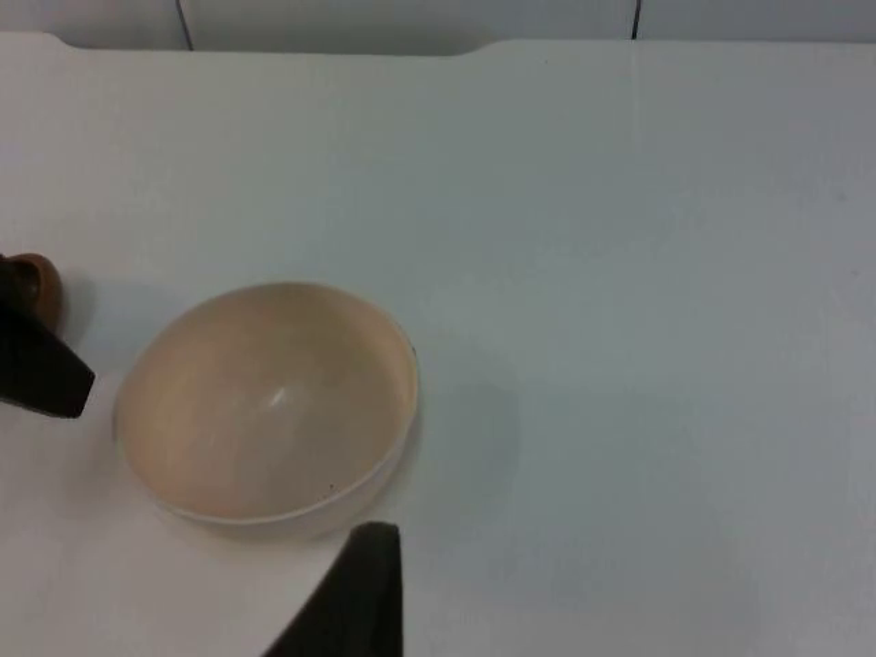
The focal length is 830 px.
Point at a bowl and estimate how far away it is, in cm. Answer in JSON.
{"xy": [268, 405], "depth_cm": 47.3}
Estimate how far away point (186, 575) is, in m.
0.41
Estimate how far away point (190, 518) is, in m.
0.37
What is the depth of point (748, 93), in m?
0.66
